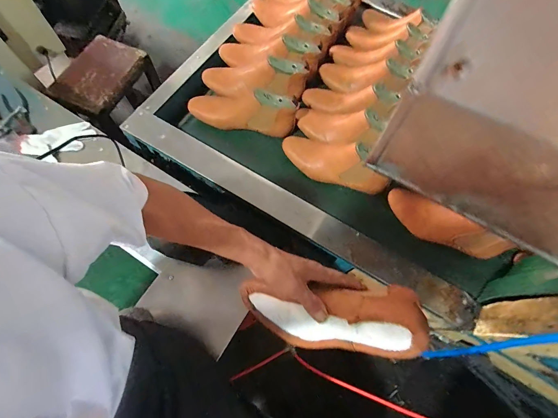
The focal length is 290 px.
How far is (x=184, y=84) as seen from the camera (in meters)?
0.857

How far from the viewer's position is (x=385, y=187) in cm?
74.9

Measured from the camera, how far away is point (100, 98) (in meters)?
1.103

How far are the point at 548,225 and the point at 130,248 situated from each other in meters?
0.727

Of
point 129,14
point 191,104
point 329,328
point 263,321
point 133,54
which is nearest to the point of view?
point 329,328

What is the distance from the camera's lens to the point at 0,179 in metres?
0.188

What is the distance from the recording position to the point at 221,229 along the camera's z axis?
1.412ft

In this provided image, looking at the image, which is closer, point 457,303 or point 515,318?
point 515,318

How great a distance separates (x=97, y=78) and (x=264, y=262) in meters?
1.214

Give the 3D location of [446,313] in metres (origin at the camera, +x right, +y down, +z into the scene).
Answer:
(0.384, 0.241, 0.674)

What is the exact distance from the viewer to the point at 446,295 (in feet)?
2.225

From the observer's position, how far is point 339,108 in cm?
83.1

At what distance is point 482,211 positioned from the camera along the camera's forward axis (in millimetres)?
335

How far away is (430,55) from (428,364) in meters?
1.083

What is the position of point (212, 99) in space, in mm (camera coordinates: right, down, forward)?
(-181, -300, 789)

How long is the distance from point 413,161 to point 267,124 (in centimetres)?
51.6

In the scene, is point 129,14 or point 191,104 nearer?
point 191,104

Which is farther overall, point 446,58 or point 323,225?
point 323,225

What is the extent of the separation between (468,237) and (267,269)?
20.78 inches

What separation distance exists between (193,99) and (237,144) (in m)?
0.166

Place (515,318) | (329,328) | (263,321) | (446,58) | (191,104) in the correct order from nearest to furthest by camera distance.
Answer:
(446,58)
(329,328)
(263,321)
(515,318)
(191,104)

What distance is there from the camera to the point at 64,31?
143.0cm

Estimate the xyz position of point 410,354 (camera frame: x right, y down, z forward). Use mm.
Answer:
(186, 206, 416)
